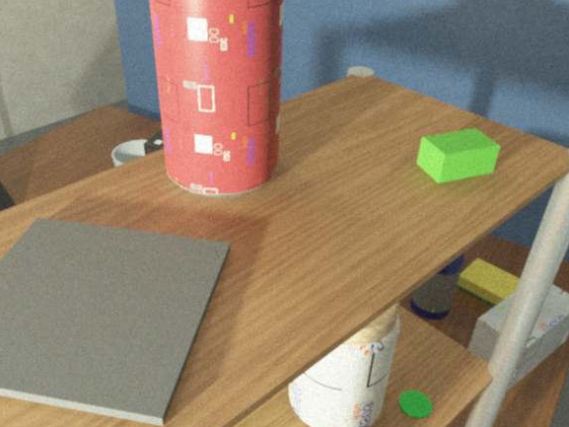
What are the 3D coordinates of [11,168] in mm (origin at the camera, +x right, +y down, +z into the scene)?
(-541, -90, 1133)

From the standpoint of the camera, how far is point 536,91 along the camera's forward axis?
0.939 meters

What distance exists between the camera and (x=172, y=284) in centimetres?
25.8

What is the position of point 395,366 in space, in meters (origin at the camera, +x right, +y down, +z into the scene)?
(0.094, 0.129, 0.494)

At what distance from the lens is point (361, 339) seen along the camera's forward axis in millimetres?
377

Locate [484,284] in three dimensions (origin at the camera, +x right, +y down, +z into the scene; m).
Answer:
(0.291, 0.104, 0.863)

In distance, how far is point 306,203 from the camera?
32.2cm

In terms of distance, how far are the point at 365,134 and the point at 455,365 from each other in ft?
0.752

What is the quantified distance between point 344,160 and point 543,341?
50.7cm

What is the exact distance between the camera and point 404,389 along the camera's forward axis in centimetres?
47.5

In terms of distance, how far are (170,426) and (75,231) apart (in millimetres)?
124

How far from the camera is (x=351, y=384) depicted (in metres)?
0.397

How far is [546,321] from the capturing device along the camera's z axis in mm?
737

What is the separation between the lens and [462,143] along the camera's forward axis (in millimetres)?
345

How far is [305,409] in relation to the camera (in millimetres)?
430
